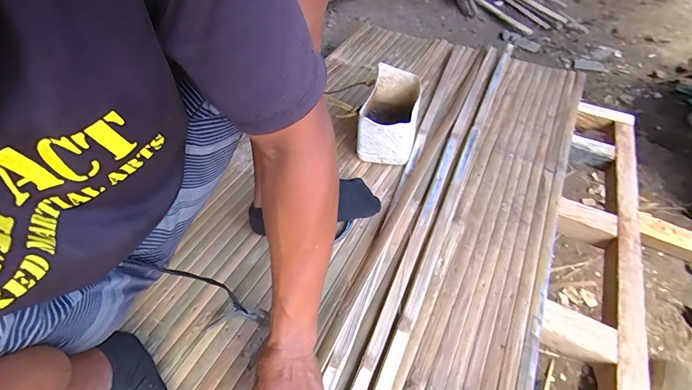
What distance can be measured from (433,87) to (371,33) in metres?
0.32

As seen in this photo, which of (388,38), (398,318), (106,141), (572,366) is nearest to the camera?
(106,141)

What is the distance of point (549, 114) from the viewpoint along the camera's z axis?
0.88m

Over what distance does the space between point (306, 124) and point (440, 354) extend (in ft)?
1.24

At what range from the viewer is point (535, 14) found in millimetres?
1988

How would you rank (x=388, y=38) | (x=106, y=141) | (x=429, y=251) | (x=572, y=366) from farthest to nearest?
(x=388, y=38) > (x=572, y=366) > (x=429, y=251) > (x=106, y=141)

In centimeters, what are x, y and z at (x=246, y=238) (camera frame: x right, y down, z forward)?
(-17.3, 7.6, 60.0)

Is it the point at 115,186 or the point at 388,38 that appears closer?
the point at 115,186

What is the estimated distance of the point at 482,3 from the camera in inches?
74.78

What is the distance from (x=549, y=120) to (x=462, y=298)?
1.971 feet

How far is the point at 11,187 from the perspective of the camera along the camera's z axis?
201 mm

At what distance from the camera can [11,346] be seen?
21.0cm

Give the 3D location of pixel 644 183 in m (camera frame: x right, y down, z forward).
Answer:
(0.937, -0.036, 1.078)

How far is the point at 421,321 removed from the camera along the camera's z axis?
19.79 inches

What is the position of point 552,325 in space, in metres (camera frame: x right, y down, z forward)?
(0.312, 0.198, 0.521)

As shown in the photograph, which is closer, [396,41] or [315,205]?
[315,205]

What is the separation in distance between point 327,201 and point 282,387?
0.21 meters

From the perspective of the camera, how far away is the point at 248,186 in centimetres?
68.4

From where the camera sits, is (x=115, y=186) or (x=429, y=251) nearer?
(x=115, y=186)

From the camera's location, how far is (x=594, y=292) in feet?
2.51

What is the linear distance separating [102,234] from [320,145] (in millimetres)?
170

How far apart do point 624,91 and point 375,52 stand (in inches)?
47.84

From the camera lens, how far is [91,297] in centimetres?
29.6
